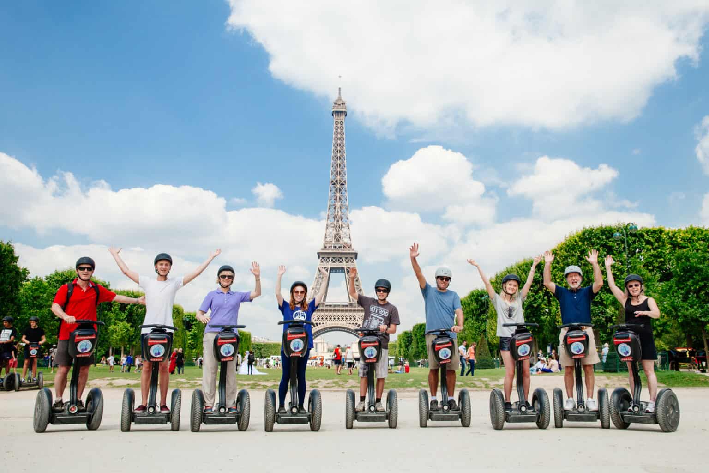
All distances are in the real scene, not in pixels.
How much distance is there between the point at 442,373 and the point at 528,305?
33.0m

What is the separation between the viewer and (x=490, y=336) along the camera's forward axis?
159 ft

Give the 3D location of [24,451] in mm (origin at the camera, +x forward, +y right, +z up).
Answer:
(5570, -3125, -2029)

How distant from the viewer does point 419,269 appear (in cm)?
802

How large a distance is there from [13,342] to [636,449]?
52.7 ft

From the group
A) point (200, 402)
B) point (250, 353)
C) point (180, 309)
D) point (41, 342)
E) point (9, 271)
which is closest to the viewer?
point (200, 402)

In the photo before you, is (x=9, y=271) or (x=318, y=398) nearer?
(x=318, y=398)

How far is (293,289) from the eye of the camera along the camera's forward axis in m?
7.70

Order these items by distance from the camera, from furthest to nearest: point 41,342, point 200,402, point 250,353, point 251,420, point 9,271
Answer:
point 9,271 > point 250,353 > point 41,342 > point 251,420 > point 200,402

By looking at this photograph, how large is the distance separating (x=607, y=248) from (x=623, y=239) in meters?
1.04

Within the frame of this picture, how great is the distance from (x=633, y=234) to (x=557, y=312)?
22.2 ft

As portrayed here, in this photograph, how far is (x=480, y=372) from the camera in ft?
88.0

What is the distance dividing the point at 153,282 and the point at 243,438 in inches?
92.5

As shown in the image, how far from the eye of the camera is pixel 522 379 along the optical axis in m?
7.36

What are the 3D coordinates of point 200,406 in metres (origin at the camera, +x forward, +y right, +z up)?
(7.19, -1.89, -2.08)

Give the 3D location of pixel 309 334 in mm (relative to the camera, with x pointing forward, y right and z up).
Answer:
(7609, -588, -1262)

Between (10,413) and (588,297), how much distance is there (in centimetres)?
965

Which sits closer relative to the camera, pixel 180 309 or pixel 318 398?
pixel 318 398

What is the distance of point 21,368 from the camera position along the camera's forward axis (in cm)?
3008

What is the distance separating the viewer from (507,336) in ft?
25.4

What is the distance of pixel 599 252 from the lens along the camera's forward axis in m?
35.2

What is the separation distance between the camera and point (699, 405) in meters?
12.6

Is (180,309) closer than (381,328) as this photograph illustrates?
No
